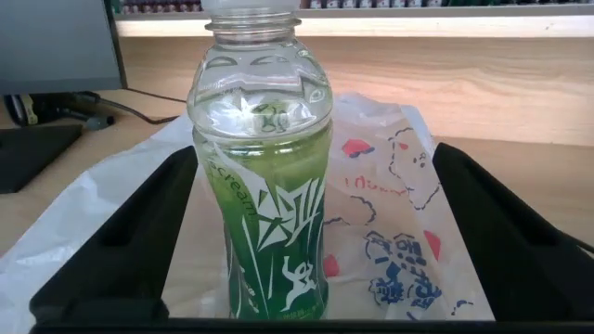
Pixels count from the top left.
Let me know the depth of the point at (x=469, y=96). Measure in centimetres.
44 centimetres.
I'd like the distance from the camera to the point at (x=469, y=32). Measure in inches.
12 inches.
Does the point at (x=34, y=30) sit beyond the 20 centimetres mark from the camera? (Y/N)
Y.
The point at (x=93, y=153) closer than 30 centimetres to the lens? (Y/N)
N.
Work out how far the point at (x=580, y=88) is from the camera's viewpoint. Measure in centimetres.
41 centimetres.
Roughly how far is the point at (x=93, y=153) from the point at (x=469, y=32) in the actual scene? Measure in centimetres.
53 centimetres.
